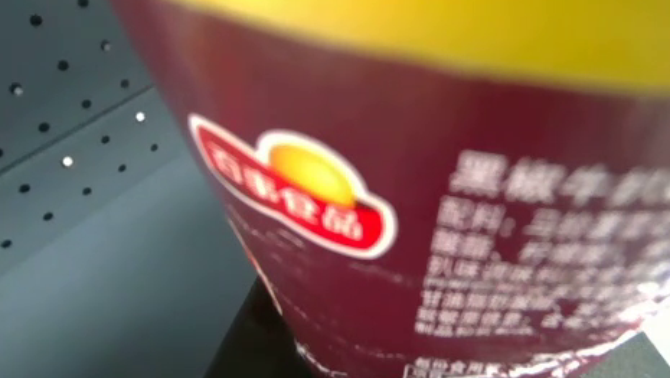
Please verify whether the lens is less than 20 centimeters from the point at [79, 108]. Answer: no
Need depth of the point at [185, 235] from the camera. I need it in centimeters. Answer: 35.3
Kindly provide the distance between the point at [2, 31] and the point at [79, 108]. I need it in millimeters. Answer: 51
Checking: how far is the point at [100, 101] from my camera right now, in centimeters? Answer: 28.4
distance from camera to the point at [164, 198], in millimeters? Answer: 334
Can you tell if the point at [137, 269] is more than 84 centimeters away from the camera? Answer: no
